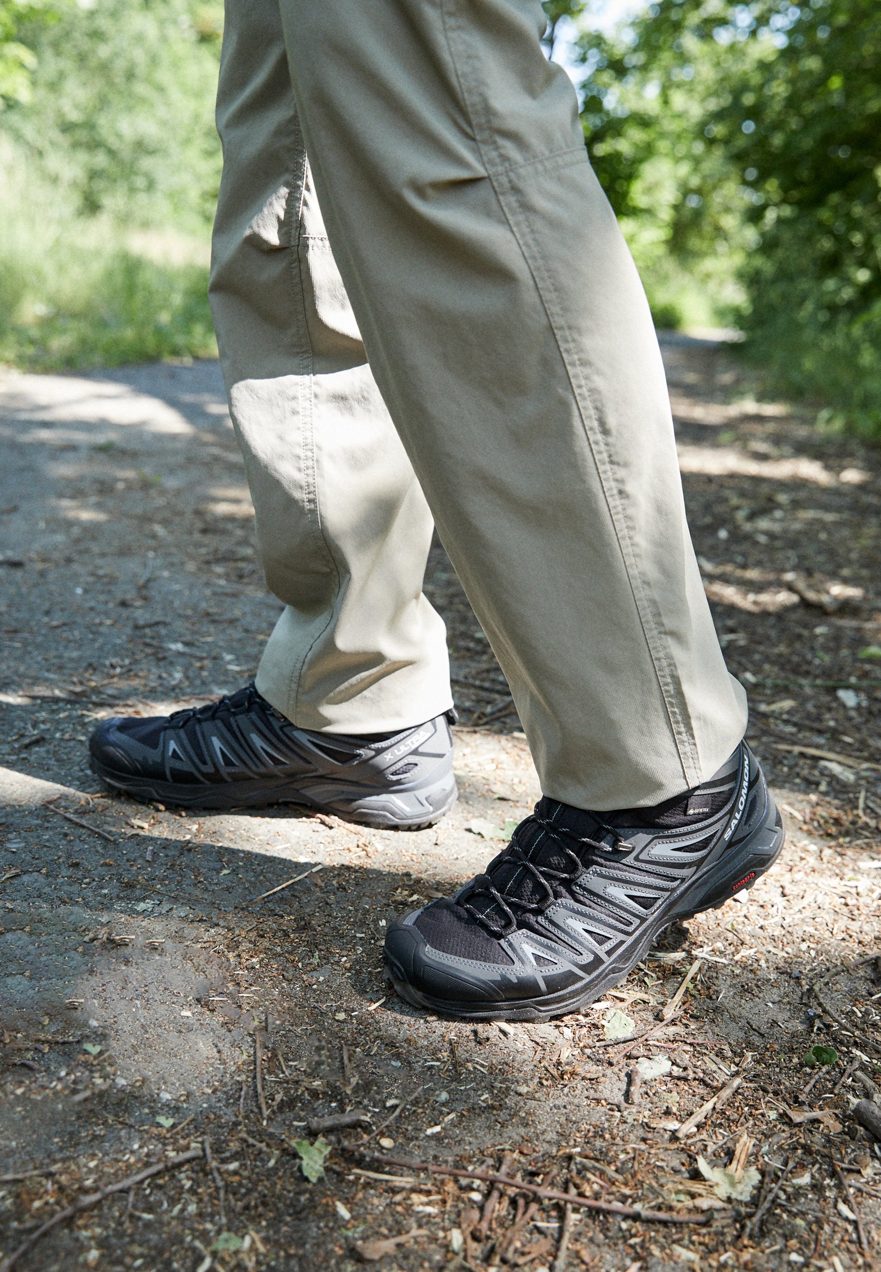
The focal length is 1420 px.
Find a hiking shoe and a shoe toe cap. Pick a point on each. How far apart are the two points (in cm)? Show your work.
Hiking shoe: pixel (584, 899), depth ≈ 90.4 cm
Shoe toe cap: pixel (434, 968), depth ≈ 88.4 cm
Difference across the image ≈ 10.3 cm
Depth difference = 90.4 − 88.4 = 2.0 cm
Straight-line distance = √(difference across the image² + depth difference²) = √(10.3² + 2.0²) = 10.5 cm
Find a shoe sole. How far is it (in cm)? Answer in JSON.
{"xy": [635, 953], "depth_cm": 91.9}
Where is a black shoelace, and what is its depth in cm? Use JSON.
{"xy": [538, 874], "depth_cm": 90.6}
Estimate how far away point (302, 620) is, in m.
1.079
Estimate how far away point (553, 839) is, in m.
0.910
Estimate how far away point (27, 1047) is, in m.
0.818
